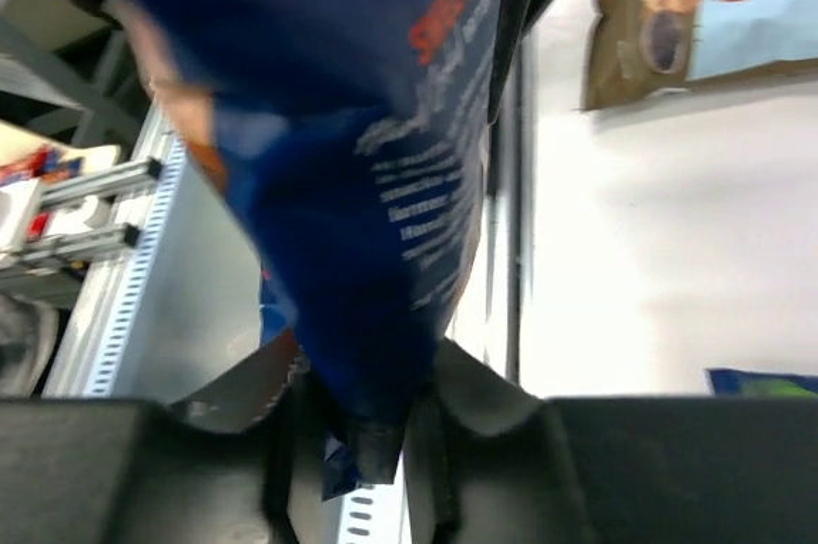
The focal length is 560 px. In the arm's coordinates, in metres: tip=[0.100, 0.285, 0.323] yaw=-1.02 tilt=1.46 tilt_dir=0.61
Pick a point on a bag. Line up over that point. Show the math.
Bag: pixel (708, 4)
Spot straight below the gripper: (573, 472)
Gap right in the image ≈ 0.175 m
Gap up in the image ≈ 0.297 m
Image right, in the arm's axes = (cos(yaw), sin(yaw)) = (cos(-1.02), sin(-1.02)) = (0.523, -0.852)
Image up, in the arm's axes = (-sin(yaw), cos(yaw)) = (0.852, 0.523)
Move = gap right × image right + gap up × image up = 0.175 × (0.523, -0.852) + 0.297 × (0.852, 0.523) = (0.345, 0.006) m
New position = tip + move = (0.100, 0.285) + (0.345, 0.006) = (0.445, 0.291) m
Distance to move = √(0.345² + 0.006²) = 0.345 m
Lined up to begin with (within 0.02 m)? 0.345 ≥ 0.02, so no
